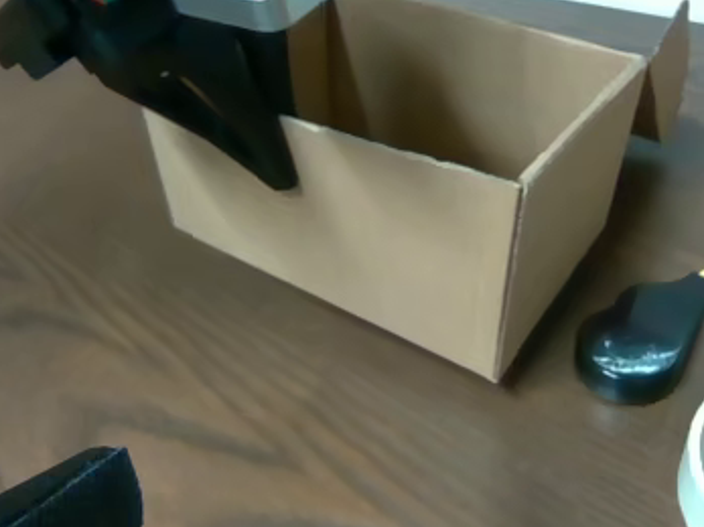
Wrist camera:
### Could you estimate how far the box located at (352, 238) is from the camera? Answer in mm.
Close to 265 millimeters.

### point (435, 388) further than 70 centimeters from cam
No

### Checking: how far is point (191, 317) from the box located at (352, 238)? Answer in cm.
About 13.0 centimeters apart.

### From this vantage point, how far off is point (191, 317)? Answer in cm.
It's 35.8 centimeters away.

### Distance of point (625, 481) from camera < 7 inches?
No

